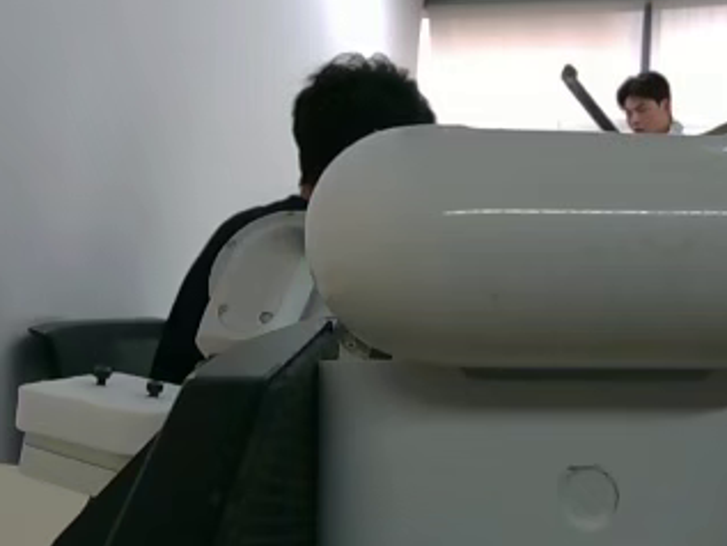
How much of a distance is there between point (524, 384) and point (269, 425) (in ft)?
0.078

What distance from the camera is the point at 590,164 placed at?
0.078 metres

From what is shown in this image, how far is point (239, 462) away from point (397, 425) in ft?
0.062

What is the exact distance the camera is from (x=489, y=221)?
7.6cm

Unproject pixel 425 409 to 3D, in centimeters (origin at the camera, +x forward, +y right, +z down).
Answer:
(8.5, 0.6, 1.3)

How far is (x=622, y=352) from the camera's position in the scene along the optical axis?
78 mm

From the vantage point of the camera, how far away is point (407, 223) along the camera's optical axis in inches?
3.04

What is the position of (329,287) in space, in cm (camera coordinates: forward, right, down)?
(8.2, -0.3, 0.1)

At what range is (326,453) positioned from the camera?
8.9 centimetres

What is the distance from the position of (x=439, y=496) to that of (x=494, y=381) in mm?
12

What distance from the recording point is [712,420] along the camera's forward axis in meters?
0.082

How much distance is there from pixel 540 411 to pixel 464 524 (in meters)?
0.013

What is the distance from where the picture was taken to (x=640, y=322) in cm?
7.6

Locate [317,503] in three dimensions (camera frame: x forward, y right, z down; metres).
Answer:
(0.089, -0.004, 0.022)

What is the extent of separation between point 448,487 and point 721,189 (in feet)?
0.121

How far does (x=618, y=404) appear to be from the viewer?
83mm

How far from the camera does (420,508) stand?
0.084m
